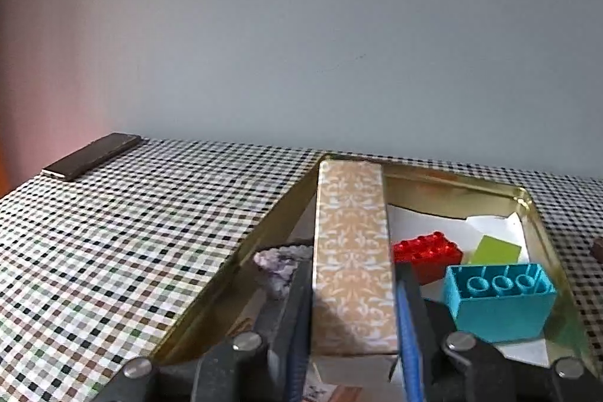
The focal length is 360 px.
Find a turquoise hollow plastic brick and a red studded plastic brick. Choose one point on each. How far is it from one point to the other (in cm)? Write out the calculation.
Turquoise hollow plastic brick: pixel (506, 301), depth ≈ 17.7 cm
Red studded plastic brick: pixel (430, 253), depth ≈ 24.4 cm
Difference in the image plane ≈ 3.3 cm
Depth difference = 24.4 - 17.7 = 6.7 cm
Straight-line distance = √(difference in the image plane² + depth difference²) = √(3.3² + 6.7²) = 7.5 cm
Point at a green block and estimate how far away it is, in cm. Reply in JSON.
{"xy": [493, 251], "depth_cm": 23.4}
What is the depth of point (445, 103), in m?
0.48
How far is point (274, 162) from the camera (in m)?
0.45
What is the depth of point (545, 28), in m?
0.42
